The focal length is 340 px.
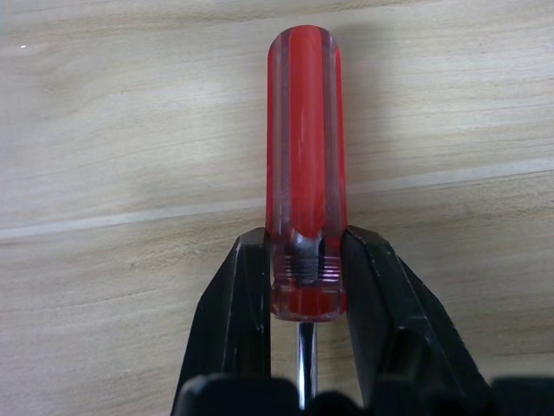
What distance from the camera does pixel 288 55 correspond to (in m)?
0.10

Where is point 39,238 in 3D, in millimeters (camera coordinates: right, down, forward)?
(-83, 10, 119)

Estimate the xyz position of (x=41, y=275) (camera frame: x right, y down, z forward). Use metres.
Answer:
(-0.081, 0.022, 0.116)

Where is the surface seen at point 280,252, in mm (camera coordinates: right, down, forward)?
(1, 12, 97)

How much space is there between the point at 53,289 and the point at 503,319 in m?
0.15

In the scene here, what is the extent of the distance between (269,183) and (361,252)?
0.120ft

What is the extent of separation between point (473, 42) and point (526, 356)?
0.11m

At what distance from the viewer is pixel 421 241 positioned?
0.11 metres

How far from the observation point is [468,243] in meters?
0.11

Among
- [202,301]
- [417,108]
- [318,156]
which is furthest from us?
[417,108]

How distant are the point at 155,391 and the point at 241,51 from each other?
123mm

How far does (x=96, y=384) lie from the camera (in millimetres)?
108

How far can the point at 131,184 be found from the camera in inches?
4.80

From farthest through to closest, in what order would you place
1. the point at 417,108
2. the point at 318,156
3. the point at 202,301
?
the point at 417,108, the point at 318,156, the point at 202,301

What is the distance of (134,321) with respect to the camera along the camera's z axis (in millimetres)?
112

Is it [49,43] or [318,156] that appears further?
[49,43]

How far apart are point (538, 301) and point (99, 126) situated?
161 millimetres

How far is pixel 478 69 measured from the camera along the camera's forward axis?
0.12 meters

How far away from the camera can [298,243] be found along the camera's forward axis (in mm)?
95

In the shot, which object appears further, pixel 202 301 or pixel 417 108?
pixel 417 108

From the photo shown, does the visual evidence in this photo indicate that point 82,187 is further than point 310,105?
Yes

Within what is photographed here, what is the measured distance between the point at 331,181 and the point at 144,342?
79 millimetres

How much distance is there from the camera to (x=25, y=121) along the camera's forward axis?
129 mm
